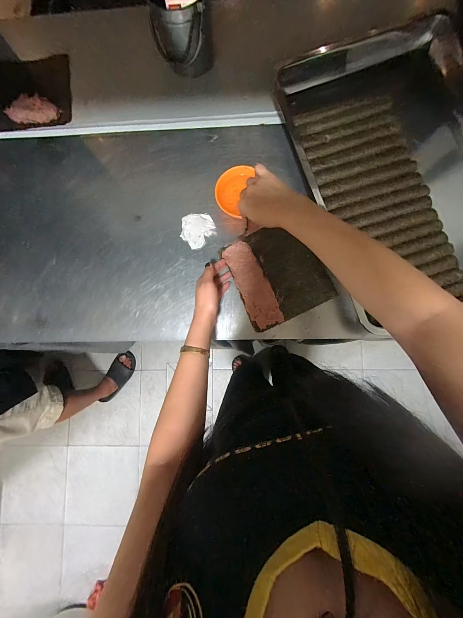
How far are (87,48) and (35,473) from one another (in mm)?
1774

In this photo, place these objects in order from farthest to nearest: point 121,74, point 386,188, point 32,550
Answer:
point 32,550 → point 121,74 → point 386,188

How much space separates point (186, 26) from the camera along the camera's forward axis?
490mm

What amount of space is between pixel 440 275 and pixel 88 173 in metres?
0.78

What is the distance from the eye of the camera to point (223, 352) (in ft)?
4.28

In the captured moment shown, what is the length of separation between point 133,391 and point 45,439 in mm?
472

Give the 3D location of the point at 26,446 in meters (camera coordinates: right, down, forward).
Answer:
(-1.037, 0.694, 1.214)

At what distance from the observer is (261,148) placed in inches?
21.27

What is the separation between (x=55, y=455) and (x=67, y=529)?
0.42 meters

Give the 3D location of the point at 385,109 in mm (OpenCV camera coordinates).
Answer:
(323, -419, 505)

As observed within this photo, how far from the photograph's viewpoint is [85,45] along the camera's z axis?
0.57 meters

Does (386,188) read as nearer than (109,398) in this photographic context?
Yes

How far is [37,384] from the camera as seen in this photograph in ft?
2.92

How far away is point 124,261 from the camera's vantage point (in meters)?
0.53

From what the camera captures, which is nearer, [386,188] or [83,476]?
[386,188]

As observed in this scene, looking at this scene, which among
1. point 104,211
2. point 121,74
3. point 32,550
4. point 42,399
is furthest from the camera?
point 32,550

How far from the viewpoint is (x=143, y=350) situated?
52.40 inches

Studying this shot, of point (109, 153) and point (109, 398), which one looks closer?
point (109, 153)

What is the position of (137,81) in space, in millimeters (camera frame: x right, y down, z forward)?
(-239, -576, 609)

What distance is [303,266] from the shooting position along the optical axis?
512mm

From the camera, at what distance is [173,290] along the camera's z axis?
52.1 centimetres

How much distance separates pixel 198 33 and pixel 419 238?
616 millimetres

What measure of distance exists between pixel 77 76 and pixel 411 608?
962 millimetres
